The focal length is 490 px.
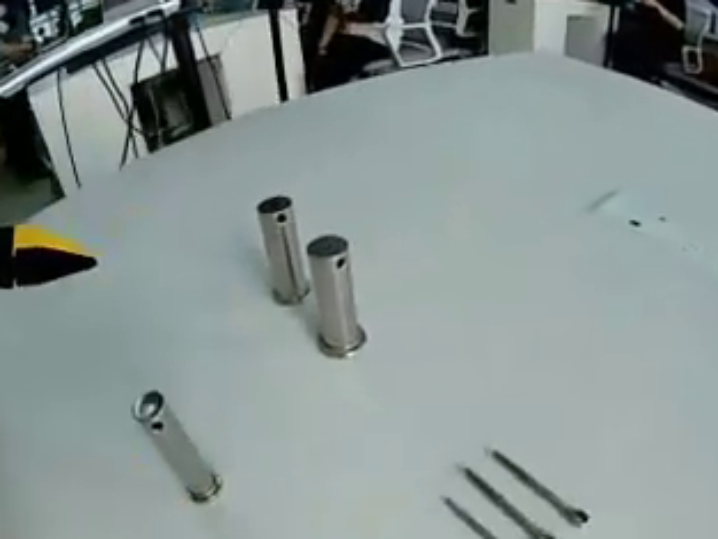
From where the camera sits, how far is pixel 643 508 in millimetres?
163

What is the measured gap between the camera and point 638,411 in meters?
0.205

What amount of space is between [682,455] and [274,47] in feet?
6.222

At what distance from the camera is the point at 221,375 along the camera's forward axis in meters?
0.246

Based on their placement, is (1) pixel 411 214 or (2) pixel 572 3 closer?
(1) pixel 411 214

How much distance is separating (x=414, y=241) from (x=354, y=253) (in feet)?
0.137

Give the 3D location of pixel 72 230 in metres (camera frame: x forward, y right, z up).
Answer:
(0.416, -0.279, 0.052)

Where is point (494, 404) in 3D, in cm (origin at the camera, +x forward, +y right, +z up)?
(21.7, 6.5, -6.3)

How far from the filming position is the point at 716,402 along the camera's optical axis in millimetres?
202

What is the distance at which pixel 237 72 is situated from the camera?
188.4 centimetres

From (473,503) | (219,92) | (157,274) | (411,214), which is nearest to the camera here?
(473,503)

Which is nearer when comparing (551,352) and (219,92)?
(551,352)

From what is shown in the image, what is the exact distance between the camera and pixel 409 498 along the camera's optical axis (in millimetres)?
181

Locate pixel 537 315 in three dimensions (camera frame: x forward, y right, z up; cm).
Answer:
(26.5, 10.3, -2.4)

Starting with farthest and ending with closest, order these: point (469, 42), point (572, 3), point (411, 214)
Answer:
point (469, 42) → point (572, 3) → point (411, 214)

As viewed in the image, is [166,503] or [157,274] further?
[157,274]

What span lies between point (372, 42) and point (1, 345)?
2.264 meters

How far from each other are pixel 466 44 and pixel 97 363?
3675mm

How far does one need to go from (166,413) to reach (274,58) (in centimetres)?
186.2

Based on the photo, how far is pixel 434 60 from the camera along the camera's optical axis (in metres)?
2.378

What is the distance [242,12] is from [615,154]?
6.836 ft

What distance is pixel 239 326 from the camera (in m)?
0.276

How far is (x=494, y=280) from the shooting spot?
292 mm
